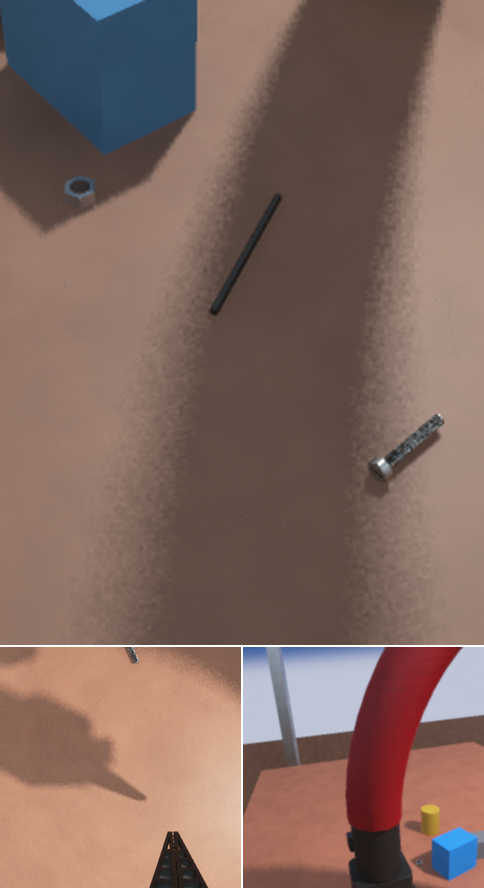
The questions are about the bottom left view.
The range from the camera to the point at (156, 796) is 183 millimeters.
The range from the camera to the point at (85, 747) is 186 millimeters.
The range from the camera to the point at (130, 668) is 168 millimeters.
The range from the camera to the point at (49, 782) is 198 millimeters.
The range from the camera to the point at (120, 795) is 188 millimeters.
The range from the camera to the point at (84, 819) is 199 millimeters.
